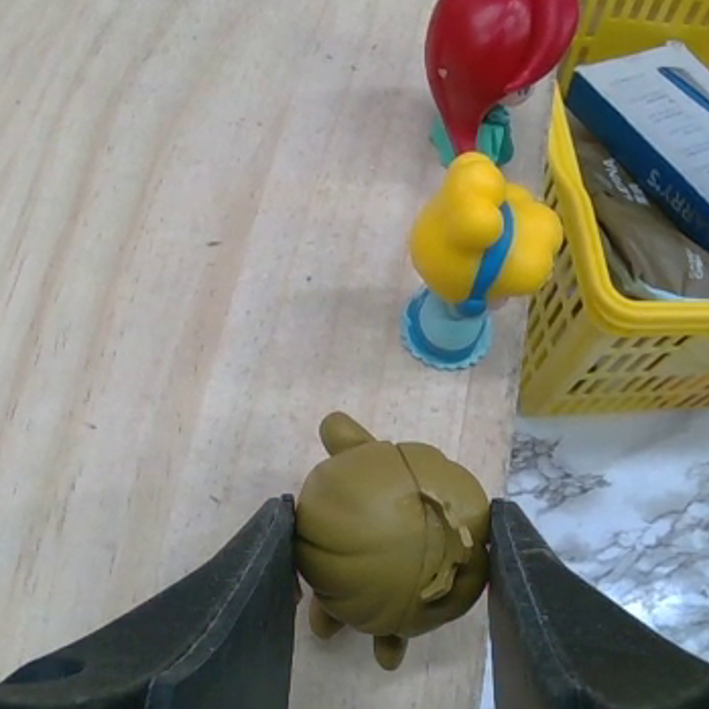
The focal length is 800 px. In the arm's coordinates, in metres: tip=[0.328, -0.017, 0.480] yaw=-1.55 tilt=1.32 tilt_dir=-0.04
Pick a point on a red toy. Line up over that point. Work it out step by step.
Red toy: at (498, 33)
Spot straight below the gripper: (396, 514)
Gap right in the image ≈ 0.021 m
Gap up in the image ≈ 0.118 m
Image right, in the arm's axes = (cos(yaw), sin(yaw)) = (cos(-1.55), sin(-1.55)) = (0.021, -1.000)
Image up, in the arm's axes = (-sin(yaw), cos(yaw)) = (1.000, 0.021)
Move = gap right · image right + gap up · image up = 0.021 · (0.021, -1.000) + 0.118 · (1.000, 0.021) = (0.118, -0.019) m
New position = tip + move = (0.328, -0.017) + (0.118, -0.019) = (0.446, -0.036) m
Distance to move = √(0.118² + (-0.019)²) = 0.120 m
Already lined up (within 0.02 m)? 0.120 ≥ 0.02, so no
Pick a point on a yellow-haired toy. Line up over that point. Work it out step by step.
Yellow-haired toy: at (486, 240)
Spot straight below the gripper: (396, 514)
Gap right in the image ≈ 0.016 m
Gap up in the image ≈ 0.055 m
Image right, in the arm's axes = (cos(yaw), sin(yaw)) = (cos(-1.55), sin(-1.55)) = (0.021, -1.000)
Image up, in the arm's axes = (-sin(yaw), cos(yaw)) = (1.000, 0.021)
Move = gap right · image right + gap up · image up = 0.016 · (0.021, -1.000) + 0.055 · (1.000, 0.021) = (0.055, -0.015) m
New position = tip + move = (0.328, -0.017) + (0.055, -0.015) = (0.383, -0.032) m
Distance to move = √(0.055² + (-0.015)²) = 0.057 m
Already lined up (within 0.02 m)? 0.057 ≥ 0.02, so no
